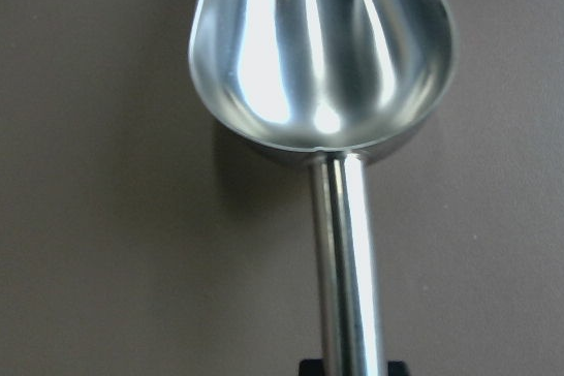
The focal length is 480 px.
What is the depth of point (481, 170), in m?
0.194
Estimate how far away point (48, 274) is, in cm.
19.4
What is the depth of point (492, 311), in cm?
17.9
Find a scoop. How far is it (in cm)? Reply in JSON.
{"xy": [321, 42], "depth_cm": 19.9}
